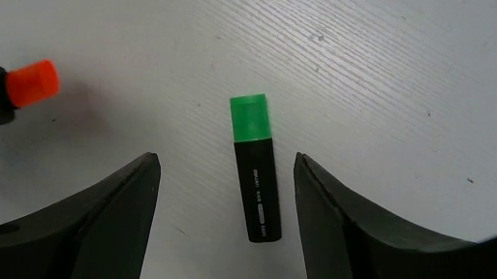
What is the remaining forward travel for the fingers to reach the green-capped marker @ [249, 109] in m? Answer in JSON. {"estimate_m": 0.093}
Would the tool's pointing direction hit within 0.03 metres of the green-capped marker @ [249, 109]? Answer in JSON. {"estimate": false}
